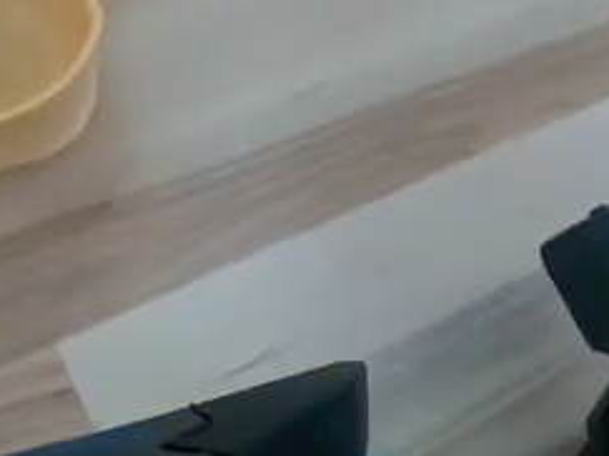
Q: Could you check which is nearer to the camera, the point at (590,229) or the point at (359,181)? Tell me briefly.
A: The point at (590,229) is nearer the lens.
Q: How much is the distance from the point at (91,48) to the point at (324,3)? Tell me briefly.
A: Just about 9.4 centimetres.
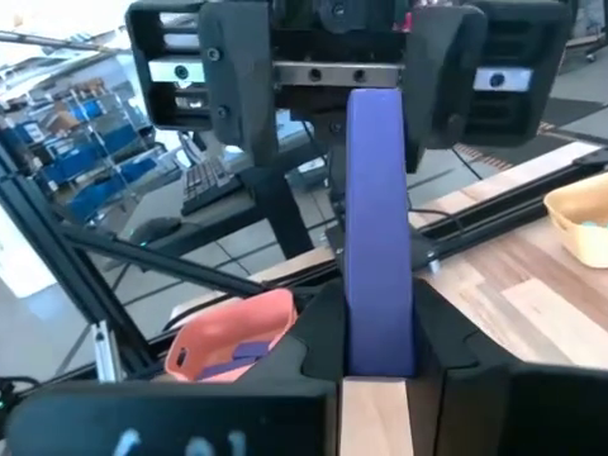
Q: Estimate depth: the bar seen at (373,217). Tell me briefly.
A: The camera is 10.0 centimetres from the bar seen at (373,217).
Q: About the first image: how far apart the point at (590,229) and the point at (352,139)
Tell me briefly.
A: Roughly 9.7 centimetres.
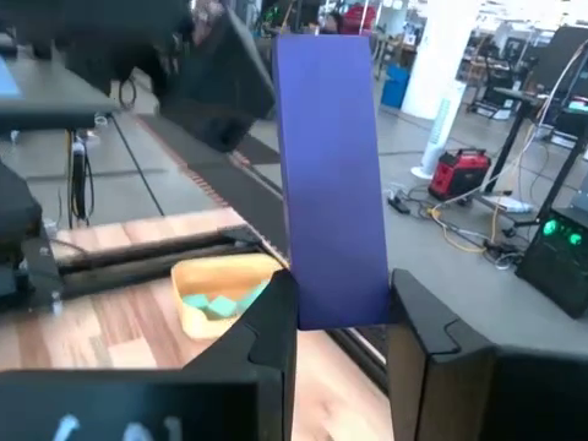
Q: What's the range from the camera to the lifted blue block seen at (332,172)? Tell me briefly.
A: Somewhere near 11.0 centimetres.
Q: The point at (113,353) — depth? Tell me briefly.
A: Depth: 46.8 centimetres.
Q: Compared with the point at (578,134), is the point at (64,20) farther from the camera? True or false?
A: false
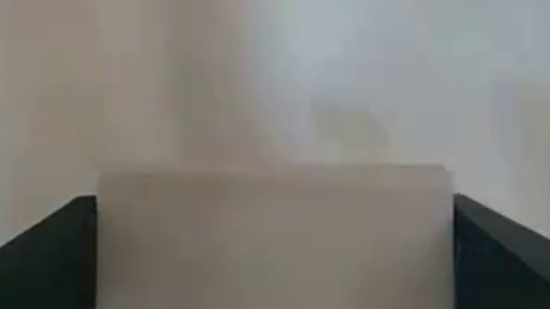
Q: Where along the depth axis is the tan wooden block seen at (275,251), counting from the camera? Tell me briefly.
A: 10.1 centimetres, roughly.
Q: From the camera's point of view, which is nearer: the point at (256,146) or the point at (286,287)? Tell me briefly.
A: It looks like the point at (286,287) is nearer.
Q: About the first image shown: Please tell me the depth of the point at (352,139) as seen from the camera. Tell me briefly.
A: Around 26.6 centimetres.
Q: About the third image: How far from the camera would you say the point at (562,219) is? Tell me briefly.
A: I'd say 245.9 centimetres.
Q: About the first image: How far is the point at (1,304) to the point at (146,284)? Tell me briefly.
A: It's about 3.9 centimetres.
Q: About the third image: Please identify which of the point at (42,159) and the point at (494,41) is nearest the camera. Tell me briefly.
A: The point at (42,159) is closest.
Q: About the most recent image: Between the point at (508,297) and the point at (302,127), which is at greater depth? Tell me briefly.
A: The point at (302,127) is further away.
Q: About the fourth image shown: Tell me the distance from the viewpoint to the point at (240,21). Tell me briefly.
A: I'd estimate 17.7 centimetres.
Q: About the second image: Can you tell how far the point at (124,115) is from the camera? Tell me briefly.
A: 410.9 centimetres, roughly.
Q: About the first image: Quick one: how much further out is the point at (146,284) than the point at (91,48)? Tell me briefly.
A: Something like 3.9 centimetres.
